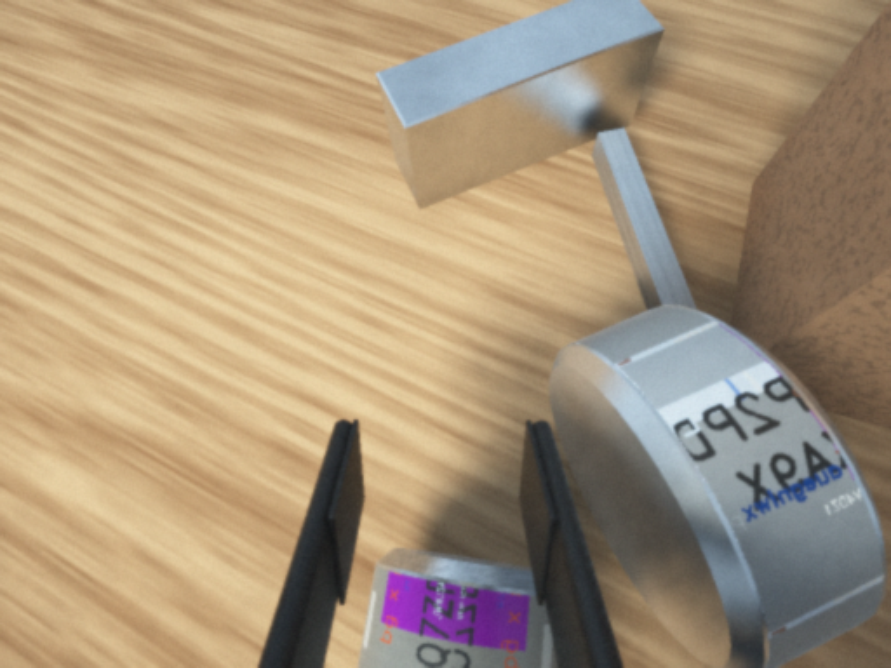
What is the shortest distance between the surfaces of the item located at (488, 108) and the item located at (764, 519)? Approximately 9.4 centimeters.
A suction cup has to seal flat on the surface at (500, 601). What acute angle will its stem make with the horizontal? Approximately 73°.
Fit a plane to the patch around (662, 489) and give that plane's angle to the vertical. Approximately 1°.
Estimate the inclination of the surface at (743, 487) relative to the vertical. Approximately 82°.
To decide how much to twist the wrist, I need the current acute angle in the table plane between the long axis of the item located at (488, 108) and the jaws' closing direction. Approximately 24°.
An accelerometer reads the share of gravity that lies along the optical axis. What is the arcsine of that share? Approximately 68°.
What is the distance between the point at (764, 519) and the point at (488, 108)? Approximately 15.4 centimeters.
